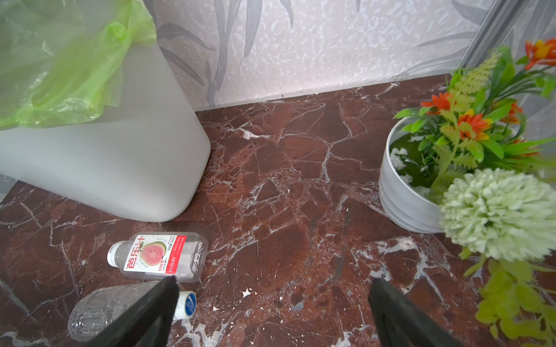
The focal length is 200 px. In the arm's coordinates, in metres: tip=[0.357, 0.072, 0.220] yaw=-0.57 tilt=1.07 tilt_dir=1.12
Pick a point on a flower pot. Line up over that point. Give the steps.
Flower pot: at (415, 213)
Going straight down, the gripper lands at: (302, 304)
Error right in the picture ≈ 0.137 m
Error up in the picture ≈ 0.075 m
Picture right, in the arm's axes = (cos(yaw), sin(yaw)) = (cos(-0.57), sin(-0.57)) = (0.842, -0.540)
Picture up, in the arm's axes = (-sin(yaw), cos(yaw)) = (0.540, 0.842)
Move = error right * picture right + error up * picture up = 0.137 * (0.842, -0.540) + 0.075 * (0.540, 0.842) = (0.156, -0.011) m
Target = tip + move = (0.357, 0.072) + (0.156, -0.011) = (0.513, 0.061) m
Distance to move = sqrt(0.156^2 + (-0.011)^2) = 0.156 m
Already lined up (within 0.02 m)? 0.156 >= 0.02, so no
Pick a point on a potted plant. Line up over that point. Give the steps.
Potted plant: at (462, 184)
Going straight down, the gripper lands at: (302, 304)
Error right in the picture ≈ 0.143 m
Error up in the picture ≈ 0.068 m
Picture right, in the arm's axes = (cos(yaw), sin(yaw)) = (cos(-0.57), sin(-0.57)) = (0.842, -0.540)
Picture up, in the arm's axes = (-sin(yaw), cos(yaw)) = (0.540, 0.842)
Move = error right * picture right + error up * picture up = 0.143 * (0.842, -0.540) + 0.068 * (0.540, 0.842) = (0.157, -0.020) m
Target = tip + move = (0.357, 0.072) + (0.157, -0.020) = (0.514, 0.052) m
Distance to move = sqrt(0.157^2 + (-0.020)^2) = 0.158 m
Already lined up (within 0.02 m)? 0.158 >= 0.02, so no
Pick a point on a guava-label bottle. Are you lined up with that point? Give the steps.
Guava-label bottle: at (155, 256)
Going straight down, the gripper lands at: (302, 304)
Error right in the picture ≈ -0.209 m
Error up in the picture ≈ 0.061 m
Picture right, in the arm's axes = (cos(yaw), sin(yaw)) = (cos(-0.57), sin(-0.57)) = (0.842, -0.540)
Picture up, in the arm's axes = (-sin(yaw), cos(yaw)) = (0.540, 0.842)
Move = error right * picture right + error up * picture up = -0.209 * (0.842, -0.540) + 0.061 * (0.540, 0.842) = (-0.143, 0.164) m
Target = tip + move = (0.357, 0.072) + (-0.143, 0.164) = (0.214, 0.236) m
Distance to move = sqrt((-0.143)^2 + 0.164^2) = 0.218 m
Lined up (within 0.02 m)? 0.218 >= 0.02, so no
